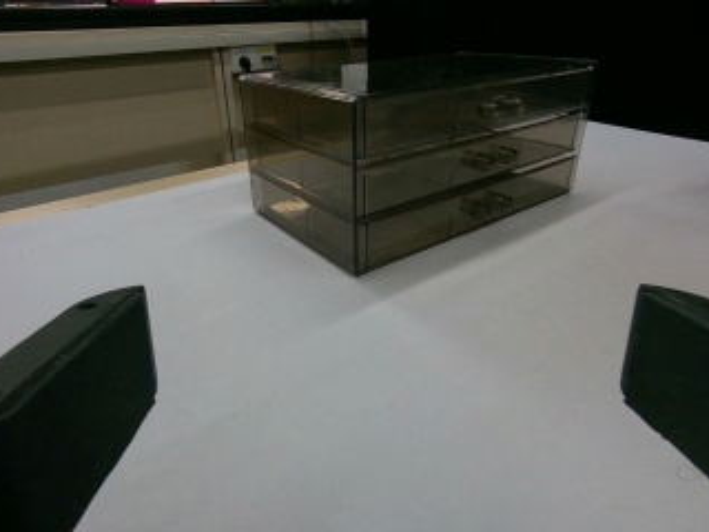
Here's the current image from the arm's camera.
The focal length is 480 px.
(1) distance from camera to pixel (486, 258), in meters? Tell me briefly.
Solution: From where the picture was taken, pixel (486, 258) is about 0.31 meters away.
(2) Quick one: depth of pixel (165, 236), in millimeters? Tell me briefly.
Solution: From where the picture was taken, pixel (165, 236) is about 348 millimeters away.
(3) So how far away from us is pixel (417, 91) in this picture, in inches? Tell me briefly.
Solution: The z-distance from the camera to pixel (417, 91) is 11 inches.
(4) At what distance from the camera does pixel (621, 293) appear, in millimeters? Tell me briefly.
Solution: In camera coordinates, pixel (621, 293) has a depth of 275 millimeters.
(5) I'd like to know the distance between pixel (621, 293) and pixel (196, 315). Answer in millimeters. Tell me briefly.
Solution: The real-world distance between pixel (621, 293) and pixel (196, 315) is approximately 239 millimeters.
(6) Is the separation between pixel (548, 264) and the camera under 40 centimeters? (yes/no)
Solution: Yes
